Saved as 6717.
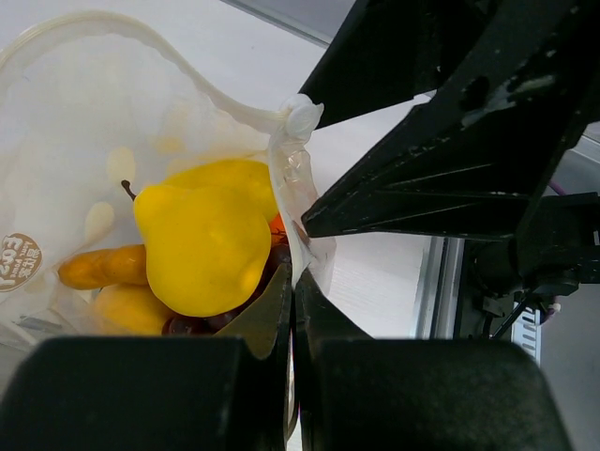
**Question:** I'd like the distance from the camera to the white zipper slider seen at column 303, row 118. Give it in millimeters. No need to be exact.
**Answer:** The camera is 150 mm from the white zipper slider seen at column 303, row 118.

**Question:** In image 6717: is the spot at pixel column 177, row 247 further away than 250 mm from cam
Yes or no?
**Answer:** no

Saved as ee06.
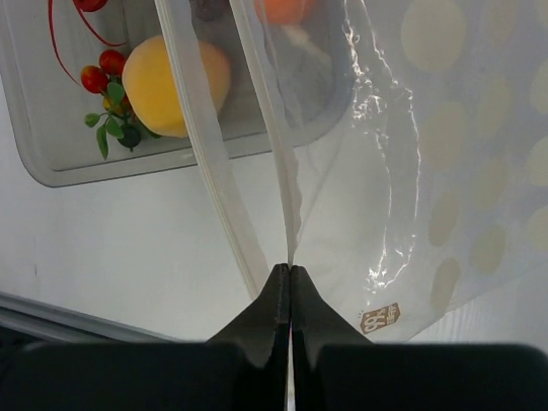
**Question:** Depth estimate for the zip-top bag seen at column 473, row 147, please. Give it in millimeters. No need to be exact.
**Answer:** Estimated at 280 mm.

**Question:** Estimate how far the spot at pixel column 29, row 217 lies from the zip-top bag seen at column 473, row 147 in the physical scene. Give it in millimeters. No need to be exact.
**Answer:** Around 506 mm.

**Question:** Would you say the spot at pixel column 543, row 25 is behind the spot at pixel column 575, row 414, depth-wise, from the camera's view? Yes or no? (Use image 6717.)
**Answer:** no

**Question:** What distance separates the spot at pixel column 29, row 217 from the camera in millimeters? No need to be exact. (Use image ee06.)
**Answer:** Its depth is about 507 mm.

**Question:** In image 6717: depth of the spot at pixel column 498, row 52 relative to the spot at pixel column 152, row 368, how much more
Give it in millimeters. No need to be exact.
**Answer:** By about 57 mm.

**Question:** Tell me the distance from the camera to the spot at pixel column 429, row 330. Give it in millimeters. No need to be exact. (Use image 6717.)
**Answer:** I'd say 413 mm.

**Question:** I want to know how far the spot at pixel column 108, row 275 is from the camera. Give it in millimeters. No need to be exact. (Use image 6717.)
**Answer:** Close to 230 mm.

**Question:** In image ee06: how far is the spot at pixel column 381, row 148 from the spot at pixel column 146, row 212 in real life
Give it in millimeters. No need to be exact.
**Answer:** Roughly 257 mm.

